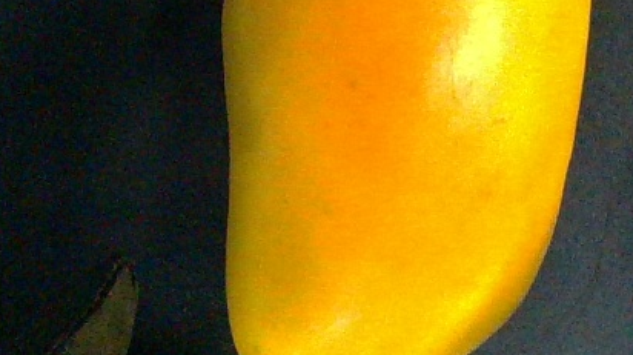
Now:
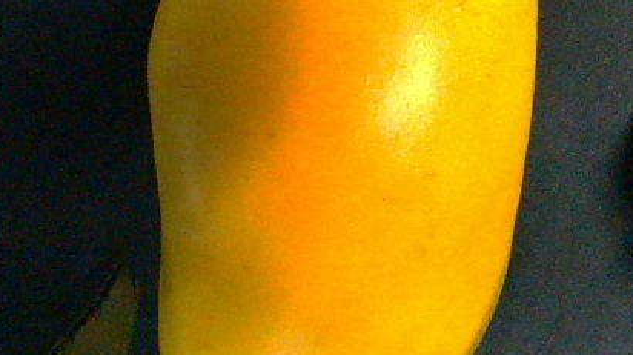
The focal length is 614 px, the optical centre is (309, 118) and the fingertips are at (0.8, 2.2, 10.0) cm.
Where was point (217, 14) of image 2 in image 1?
out of view
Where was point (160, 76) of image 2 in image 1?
[238, 36]
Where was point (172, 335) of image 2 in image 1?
[242, 274]
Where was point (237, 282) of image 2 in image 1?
[311, 221]
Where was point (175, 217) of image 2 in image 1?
[248, 164]
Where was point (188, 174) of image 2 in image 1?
[264, 122]
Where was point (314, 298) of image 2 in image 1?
[390, 237]
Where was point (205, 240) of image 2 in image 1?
[280, 183]
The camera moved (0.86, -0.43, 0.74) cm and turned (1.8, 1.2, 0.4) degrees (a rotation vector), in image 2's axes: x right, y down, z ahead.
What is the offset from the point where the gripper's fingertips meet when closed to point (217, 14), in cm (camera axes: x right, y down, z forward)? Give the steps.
In image 1: out of view, so can't triangulate
Estimated depth: about 8.2 cm
Right of the camera = (x - centre x) * depth / focal length = (217 - 309) * 8.2 / 614 = -1.2 cm
Down from the camera = (y - centre y) * depth / focal length = (14 - 118) * 8.2 / 614 = -1.4 cm
From the fingertips = (right, down, depth) - fingertips = (-1.2, -1.4, 8.2) - (0.8, 2.2, 10.0) = (-2.0, -3.6, -1.8) cm
Between the fingers? no
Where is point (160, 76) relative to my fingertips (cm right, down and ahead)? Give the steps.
In image 1: (238, 36)
Lens distortion: small
Without the rotation = (238, 36) rotated by (-1.8, -1.2, -0.4) degrees = (225, 56)
Parallax in x = 225 - 160 = 65 px
Pixels from centre = 225 - 309 = -84 px
Depth = (focal length * move right - pixels from centre * move ahead) / parallax = (614 * 0.86 - (-84) * 0.74) / 65 = (528.04 - (-62.16)) / 65 = 590.2 / 65 = 9.1 cm
Right of the camera = (x - centre x) * depth / focal length = (160 - 309) * 9.1 / 614 = -2.2 cm
Down from the camera = (y - centre y) * depth / focal length = (76 - 118) * 9.1 / 614 = -0.6 cm
From the fingertips = (right, down, depth) - fingertips = (-2.2, -0.6, 9.1) - (0.8, 2.2, 10.0) = (-3.0, -2.8, -0.9) cm
Between the fingers? no
